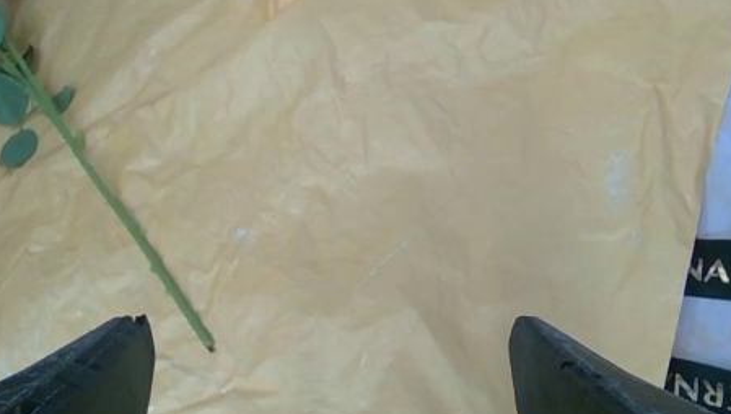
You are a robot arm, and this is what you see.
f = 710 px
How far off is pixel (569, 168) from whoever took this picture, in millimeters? 331
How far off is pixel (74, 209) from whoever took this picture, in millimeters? 446
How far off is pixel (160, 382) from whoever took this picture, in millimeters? 373
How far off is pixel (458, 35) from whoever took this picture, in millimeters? 371
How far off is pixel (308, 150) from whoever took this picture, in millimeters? 386
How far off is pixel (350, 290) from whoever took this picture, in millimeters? 350
